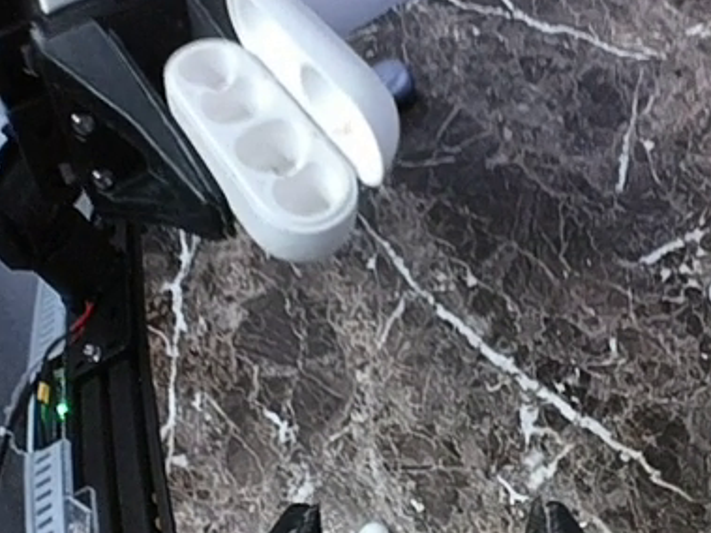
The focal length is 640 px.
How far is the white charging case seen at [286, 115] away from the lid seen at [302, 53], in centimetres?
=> Measured in 3D, the distance from the white charging case seen at [286, 115] to the lid seen at [302, 53] is 1.5 cm.
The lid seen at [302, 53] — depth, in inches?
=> From where the picture was taken, the lid seen at [302, 53] is about 5.5 in away.
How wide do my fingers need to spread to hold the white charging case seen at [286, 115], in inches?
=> The breadth of the white charging case seen at [286, 115] is about 1.7 in.
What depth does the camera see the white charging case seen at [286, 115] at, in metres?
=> The camera sees the white charging case seen at [286, 115] at a depth of 0.143 m.
